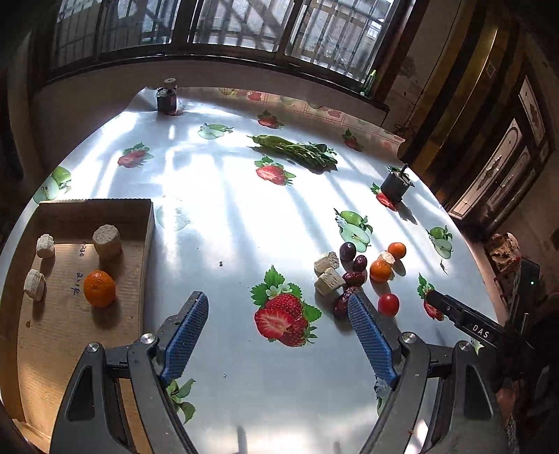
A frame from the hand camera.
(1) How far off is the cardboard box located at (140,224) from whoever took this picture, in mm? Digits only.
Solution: 228
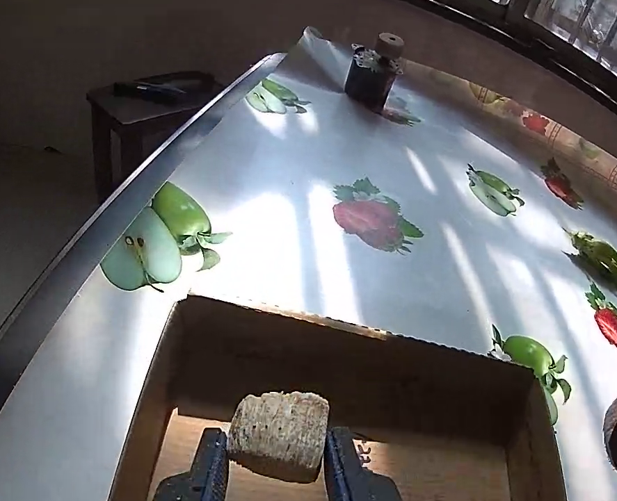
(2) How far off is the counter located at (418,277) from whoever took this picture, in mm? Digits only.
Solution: 302
